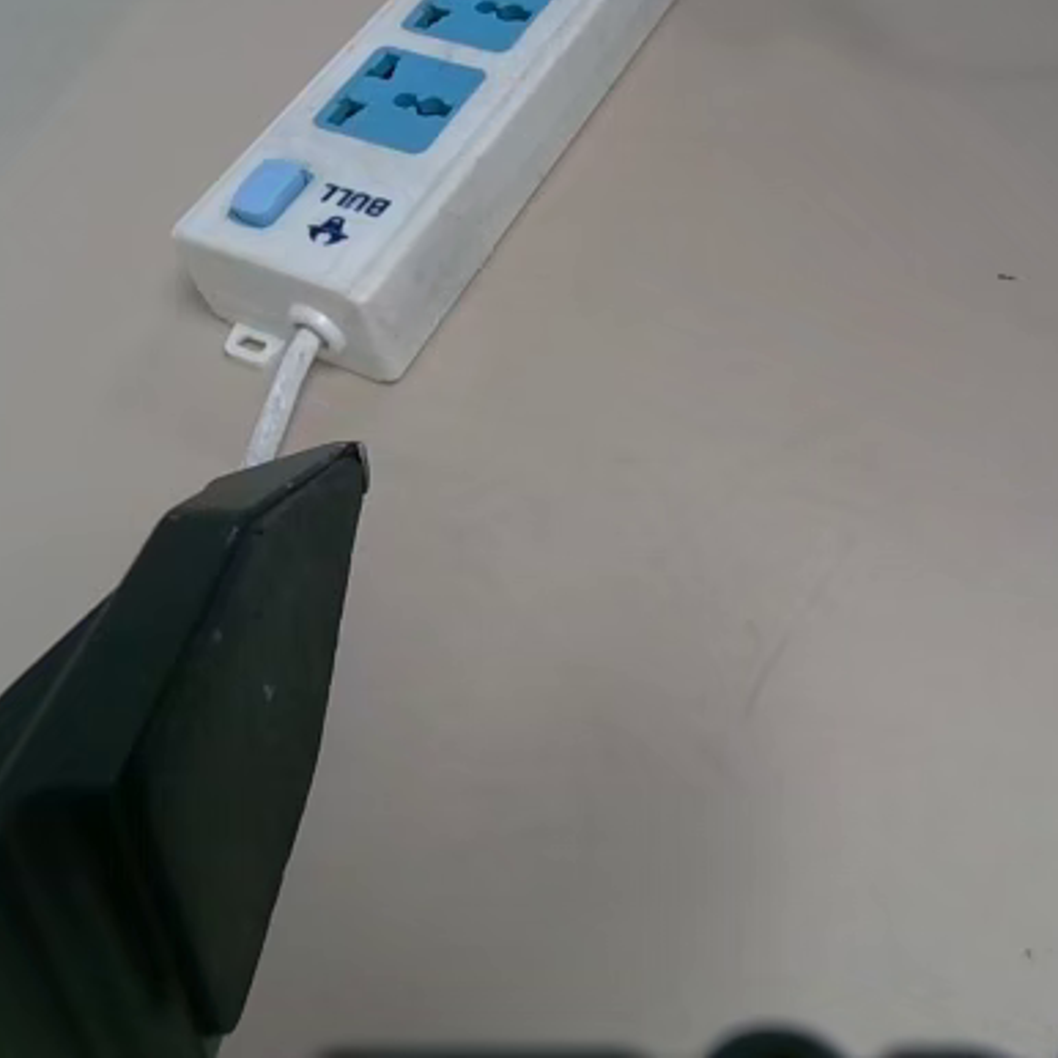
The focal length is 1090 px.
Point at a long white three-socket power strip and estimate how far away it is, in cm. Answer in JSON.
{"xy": [335, 242], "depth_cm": 24.2}
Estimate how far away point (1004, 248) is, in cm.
27.1
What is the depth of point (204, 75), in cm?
33.4
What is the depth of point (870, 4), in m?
0.327
